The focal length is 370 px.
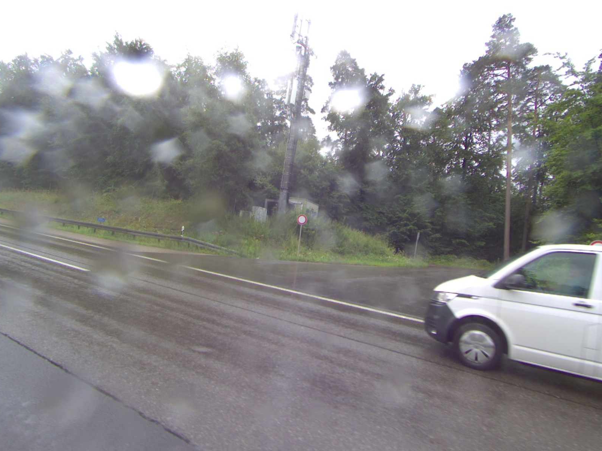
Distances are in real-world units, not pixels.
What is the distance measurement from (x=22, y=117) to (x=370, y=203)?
4674cm

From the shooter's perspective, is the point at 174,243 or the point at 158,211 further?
the point at 158,211

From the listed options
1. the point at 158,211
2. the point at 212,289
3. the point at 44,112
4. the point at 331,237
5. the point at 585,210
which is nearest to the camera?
the point at 212,289

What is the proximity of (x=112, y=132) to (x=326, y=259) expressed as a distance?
954 inches

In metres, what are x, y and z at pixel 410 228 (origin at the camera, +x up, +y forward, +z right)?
(-0.39, 43.64, 12.86)

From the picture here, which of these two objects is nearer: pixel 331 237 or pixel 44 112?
pixel 331 237

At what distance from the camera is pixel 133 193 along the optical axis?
3077 cm

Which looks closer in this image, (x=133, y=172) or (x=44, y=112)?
(x=133, y=172)

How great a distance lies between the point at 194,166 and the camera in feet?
78.4

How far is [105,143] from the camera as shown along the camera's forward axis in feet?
121

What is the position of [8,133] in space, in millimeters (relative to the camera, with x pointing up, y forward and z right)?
(12573, 53762, -41728)

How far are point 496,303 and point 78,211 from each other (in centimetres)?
3157

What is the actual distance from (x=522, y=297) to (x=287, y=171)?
27.2m

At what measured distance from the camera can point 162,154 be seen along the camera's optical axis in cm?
3025

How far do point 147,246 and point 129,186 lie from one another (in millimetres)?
17327

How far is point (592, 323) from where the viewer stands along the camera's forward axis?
4642 mm

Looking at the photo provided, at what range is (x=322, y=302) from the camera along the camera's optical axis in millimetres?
9210

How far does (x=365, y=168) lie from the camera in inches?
1895

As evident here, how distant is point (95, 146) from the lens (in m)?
36.1

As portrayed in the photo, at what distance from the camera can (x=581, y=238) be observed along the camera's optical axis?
694 inches

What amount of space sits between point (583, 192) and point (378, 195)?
36.9 m

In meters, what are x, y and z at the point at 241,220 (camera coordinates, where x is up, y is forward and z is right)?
(0.31, 24.69, -3.96)

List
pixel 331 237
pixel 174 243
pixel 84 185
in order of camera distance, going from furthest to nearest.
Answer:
1. pixel 84 185
2. pixel 331 237
3. pixel 174 243
